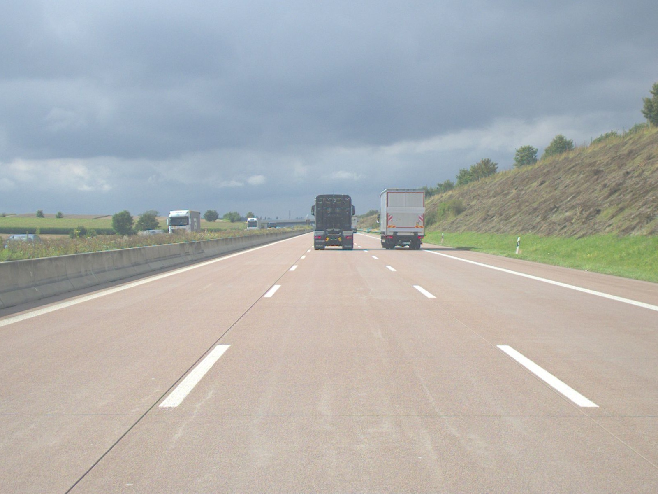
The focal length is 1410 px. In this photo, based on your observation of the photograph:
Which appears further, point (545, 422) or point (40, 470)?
point (545, 422)

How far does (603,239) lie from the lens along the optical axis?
72629mm

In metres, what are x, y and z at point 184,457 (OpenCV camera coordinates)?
(-0.95, 1.37, 9.24)

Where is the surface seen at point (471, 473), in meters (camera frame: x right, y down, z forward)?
(0.88, 1.40, 8.75)

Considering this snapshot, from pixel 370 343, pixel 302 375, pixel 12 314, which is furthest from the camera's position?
pixel 12 314

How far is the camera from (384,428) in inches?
417

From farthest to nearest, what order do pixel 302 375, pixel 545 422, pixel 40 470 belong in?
pixel 302 375 → pixel 545 422 → pixel 40 470

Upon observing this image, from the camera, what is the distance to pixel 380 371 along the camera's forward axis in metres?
14.6

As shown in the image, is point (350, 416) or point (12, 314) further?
point (12, 314)

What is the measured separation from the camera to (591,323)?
72.1 ft

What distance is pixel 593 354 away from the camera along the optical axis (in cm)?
1679

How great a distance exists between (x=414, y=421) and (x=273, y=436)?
134cm

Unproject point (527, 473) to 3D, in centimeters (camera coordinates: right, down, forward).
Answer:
(124, 140, 879)

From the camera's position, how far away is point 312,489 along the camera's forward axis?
8.11m

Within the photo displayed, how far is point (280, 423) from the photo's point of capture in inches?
428

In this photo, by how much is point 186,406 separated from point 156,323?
978 centimetres

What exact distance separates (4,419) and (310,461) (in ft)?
10.0

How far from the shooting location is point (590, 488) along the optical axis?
8.26 metres

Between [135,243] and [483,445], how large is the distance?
34.0 meters

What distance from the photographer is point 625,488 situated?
27.2ft

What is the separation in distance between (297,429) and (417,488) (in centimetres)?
244

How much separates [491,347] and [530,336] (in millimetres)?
2093

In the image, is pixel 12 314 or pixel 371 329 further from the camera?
pixel 12 314
